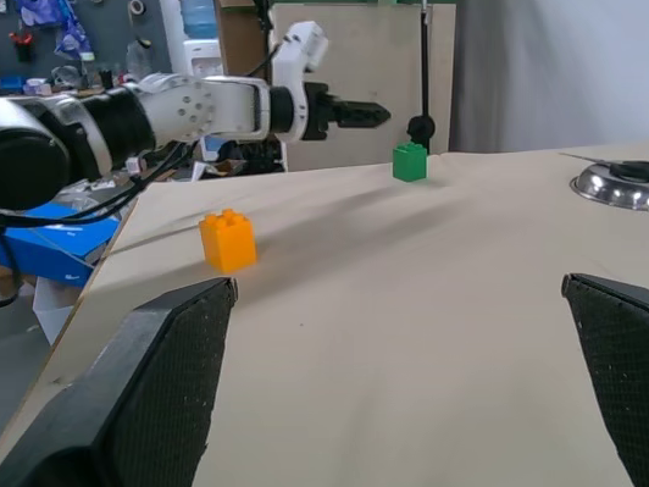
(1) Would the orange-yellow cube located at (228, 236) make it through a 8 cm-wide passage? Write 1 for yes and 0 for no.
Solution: 1
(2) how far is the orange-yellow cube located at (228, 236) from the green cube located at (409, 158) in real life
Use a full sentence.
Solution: The green cube located at (409, 158) and the orange-yellow cube located at (228, 236) sit about 28.7 cm from each other.
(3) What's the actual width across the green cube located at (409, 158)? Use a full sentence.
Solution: Edge to edge, the green cube located at (409, 158) spans 4.2 cm.
